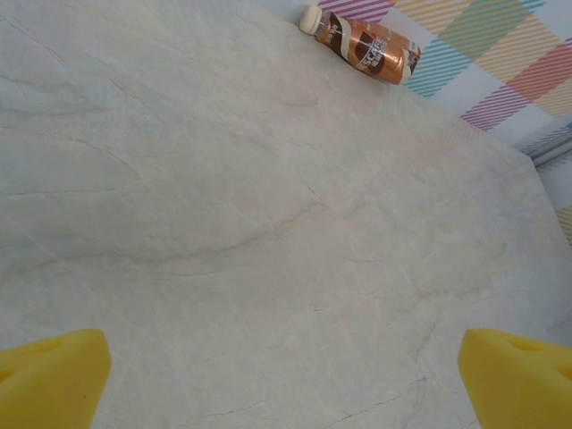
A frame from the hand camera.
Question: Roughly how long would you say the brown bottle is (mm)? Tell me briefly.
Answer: Probably 164 mm.

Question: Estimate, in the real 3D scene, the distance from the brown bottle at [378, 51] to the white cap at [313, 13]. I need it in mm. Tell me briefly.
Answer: I get 96 mm.

